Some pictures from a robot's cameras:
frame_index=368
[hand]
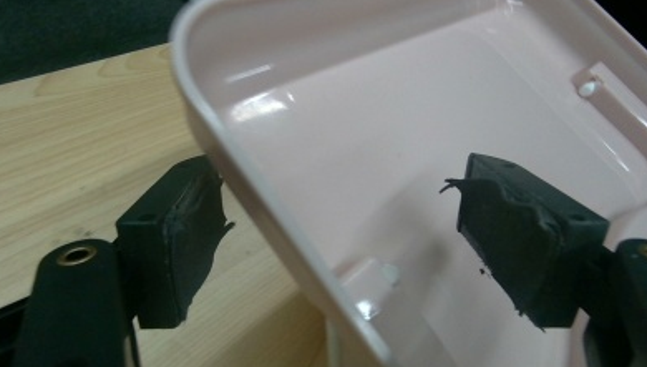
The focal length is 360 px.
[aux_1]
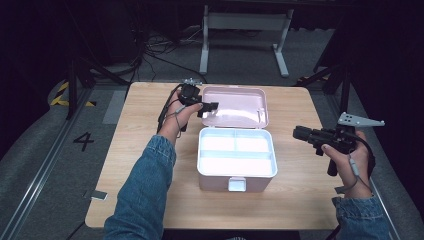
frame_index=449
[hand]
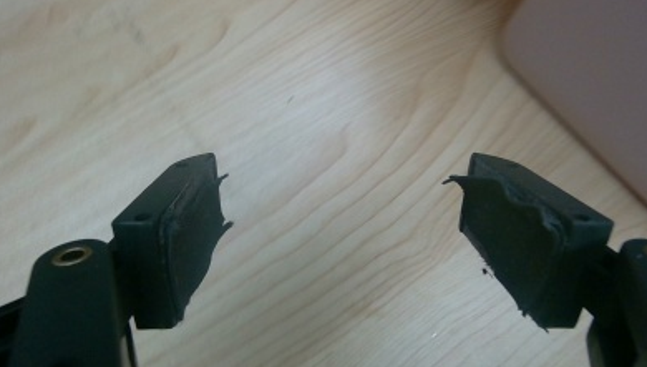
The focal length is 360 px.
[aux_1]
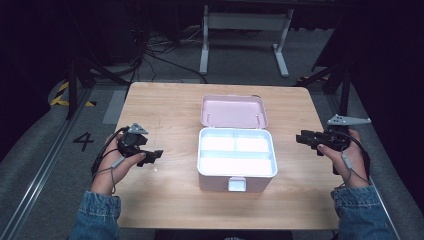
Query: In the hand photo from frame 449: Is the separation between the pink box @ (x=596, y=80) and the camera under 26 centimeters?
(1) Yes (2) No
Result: (1) Yes
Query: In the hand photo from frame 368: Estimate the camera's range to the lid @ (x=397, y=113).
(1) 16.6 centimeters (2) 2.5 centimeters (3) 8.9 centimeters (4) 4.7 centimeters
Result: (1) 16.6 centimeters
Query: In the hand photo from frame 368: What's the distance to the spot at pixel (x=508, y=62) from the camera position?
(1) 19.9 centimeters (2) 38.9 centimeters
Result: (1) 19.9 centimeters
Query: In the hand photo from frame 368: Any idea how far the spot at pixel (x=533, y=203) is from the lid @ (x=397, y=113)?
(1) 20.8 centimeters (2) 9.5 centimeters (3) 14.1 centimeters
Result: (2) 9.5 centimeters
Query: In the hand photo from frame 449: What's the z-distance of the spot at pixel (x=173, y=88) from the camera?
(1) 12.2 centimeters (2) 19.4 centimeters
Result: (2) 19.4 centimeters
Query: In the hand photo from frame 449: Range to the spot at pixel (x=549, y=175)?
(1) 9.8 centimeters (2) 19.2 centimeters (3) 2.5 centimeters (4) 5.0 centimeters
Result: (2) 19.2 centimeters
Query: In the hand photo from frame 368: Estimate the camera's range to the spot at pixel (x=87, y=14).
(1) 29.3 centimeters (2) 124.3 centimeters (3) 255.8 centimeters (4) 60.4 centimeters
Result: (2) 124.3 centimeters
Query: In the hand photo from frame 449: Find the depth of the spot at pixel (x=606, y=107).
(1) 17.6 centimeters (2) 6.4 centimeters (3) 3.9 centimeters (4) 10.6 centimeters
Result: (1) 17.6 centimeters
